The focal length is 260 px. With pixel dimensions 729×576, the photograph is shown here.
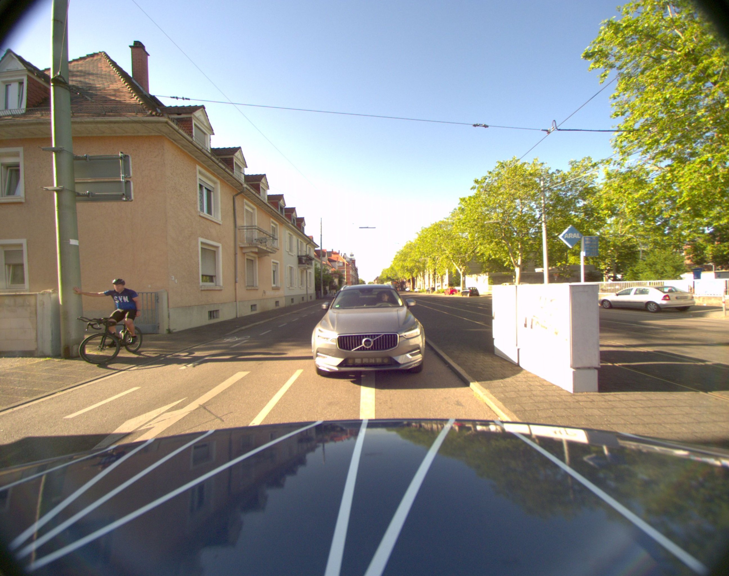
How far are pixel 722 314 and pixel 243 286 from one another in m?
23.3

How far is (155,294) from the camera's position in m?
9.23

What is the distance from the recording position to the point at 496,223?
29900 mm

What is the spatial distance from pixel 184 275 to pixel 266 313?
760cm

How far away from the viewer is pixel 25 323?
19.0ft

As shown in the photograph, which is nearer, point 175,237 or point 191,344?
point 191,344

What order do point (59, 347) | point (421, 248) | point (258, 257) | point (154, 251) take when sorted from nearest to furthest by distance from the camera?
point (59, 347), point (154, 251), point (258, 257), point (421, 248)

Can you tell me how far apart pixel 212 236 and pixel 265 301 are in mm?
6820

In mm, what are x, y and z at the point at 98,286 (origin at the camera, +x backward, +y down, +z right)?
(-9220, -154, -9622)

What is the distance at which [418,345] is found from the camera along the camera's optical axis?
4.15m

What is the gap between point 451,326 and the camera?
9.82 m

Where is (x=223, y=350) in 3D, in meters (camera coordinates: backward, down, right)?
(-7.60, 1.76, -4.24)

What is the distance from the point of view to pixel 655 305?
1368 cm

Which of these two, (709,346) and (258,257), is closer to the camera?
(709,346)

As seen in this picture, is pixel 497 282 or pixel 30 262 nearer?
pixel 30 262

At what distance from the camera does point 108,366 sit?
19.0 feet

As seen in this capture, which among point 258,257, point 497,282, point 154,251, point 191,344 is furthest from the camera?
point 497,282

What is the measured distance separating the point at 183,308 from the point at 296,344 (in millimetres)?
5457

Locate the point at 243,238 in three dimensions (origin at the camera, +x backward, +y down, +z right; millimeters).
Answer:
(-14921, -3022, -7156)

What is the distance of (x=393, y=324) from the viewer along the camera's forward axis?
4.32 m

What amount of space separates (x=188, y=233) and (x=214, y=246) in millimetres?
1748

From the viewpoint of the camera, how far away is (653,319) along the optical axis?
11.4 metres

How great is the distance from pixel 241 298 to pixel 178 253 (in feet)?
16.9
